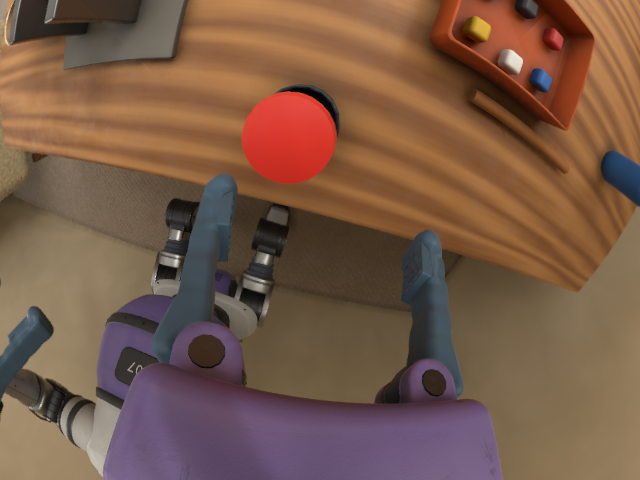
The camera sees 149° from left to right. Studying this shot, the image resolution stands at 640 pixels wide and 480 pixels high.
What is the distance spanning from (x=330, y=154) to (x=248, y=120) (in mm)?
63

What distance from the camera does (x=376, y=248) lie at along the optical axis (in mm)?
1298

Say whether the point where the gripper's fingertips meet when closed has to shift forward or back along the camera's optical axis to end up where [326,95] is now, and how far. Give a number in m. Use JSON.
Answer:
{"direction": "forward", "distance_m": 0.067}

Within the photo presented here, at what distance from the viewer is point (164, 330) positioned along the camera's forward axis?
0.173 ft

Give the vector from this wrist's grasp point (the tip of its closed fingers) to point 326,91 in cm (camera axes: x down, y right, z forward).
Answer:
(-14.8, 0.3, 9.4)

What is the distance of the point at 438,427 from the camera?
0.123 feet

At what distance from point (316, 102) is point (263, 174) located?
6.5 cm

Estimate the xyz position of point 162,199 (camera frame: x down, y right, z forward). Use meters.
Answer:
(-0.224, -0.873, 1.158)

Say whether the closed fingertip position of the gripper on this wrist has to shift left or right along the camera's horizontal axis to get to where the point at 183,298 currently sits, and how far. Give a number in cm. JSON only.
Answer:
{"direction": "left", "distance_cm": 4.4}

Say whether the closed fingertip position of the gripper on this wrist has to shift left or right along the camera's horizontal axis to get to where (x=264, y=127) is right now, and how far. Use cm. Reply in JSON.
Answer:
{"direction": "left", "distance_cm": 4.1}

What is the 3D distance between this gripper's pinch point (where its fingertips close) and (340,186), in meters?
0.17

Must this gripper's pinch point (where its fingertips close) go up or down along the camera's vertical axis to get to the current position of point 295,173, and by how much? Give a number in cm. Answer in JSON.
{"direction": "up", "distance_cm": 3.8}

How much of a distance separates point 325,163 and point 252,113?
63mm

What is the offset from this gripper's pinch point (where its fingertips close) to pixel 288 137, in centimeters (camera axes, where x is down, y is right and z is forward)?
(-5.9, -2.5, 2.0)

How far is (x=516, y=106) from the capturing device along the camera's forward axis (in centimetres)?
20.9

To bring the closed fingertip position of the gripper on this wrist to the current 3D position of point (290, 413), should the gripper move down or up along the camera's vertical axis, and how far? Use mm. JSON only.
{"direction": "down", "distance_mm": 41}

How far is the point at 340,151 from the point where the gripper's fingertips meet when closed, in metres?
0.16

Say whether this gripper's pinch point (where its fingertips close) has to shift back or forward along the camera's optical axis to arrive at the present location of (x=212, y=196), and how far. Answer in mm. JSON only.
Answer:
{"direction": "back", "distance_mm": 30}

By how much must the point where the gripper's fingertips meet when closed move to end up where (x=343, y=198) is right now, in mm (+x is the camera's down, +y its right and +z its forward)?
(-42, 26, 171)

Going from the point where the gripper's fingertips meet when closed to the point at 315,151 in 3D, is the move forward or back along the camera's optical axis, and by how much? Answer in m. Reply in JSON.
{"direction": "forward", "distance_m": 0.026}
